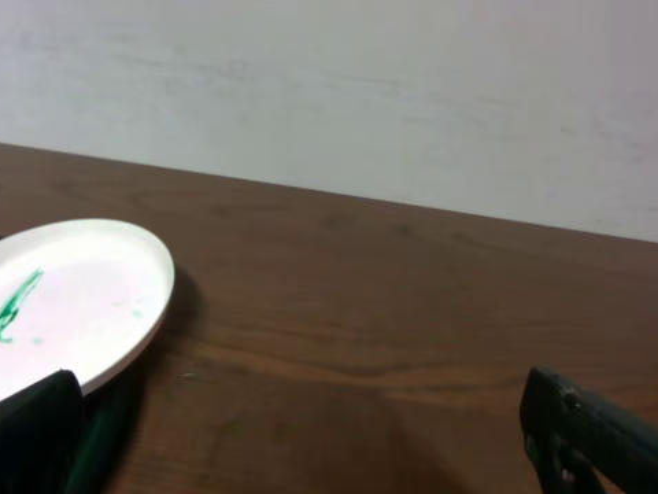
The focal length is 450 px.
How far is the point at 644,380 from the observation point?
386 mm

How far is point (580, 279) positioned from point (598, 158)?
0.172m

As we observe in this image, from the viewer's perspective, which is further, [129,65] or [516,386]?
[129,65]

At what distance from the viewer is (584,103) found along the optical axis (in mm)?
554

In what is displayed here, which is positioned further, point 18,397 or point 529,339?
point 529,339

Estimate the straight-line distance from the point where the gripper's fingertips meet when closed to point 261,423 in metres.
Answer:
0.207

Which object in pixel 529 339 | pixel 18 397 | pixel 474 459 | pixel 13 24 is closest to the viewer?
pixel 18 397

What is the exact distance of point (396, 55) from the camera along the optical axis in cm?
53.3

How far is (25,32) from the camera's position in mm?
528

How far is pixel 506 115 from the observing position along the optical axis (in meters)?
0.564

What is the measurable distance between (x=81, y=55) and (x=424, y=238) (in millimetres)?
490

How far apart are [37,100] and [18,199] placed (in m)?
0.183

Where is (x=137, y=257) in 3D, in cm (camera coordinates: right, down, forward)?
(-15.2, 0.8, 34.2)

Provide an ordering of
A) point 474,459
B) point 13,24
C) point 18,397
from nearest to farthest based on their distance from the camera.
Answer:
1. point 18,397
2. point 474,459
3. point 13,24

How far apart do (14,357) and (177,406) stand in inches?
4.35

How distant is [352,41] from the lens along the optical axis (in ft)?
1.727

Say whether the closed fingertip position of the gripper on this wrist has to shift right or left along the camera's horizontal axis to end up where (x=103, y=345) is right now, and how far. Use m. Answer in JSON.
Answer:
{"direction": "left", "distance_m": 0.140}

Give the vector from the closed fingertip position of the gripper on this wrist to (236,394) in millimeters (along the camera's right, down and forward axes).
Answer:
(-56, 66, 205)

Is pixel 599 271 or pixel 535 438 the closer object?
pixel 535 438

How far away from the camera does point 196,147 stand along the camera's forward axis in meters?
0.595

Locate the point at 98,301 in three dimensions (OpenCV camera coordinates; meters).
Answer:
(-0.170, 0.040, 0.314)

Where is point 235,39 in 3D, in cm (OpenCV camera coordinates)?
(-11.4, -25.1, 52.8)

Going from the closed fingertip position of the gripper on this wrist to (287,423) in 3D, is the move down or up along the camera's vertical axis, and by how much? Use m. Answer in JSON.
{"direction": "down", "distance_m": 0.080}

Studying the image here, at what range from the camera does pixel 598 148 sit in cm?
57.9

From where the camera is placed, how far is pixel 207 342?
0.336 m

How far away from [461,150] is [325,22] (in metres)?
0.232

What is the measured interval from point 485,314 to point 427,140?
0.825 ft
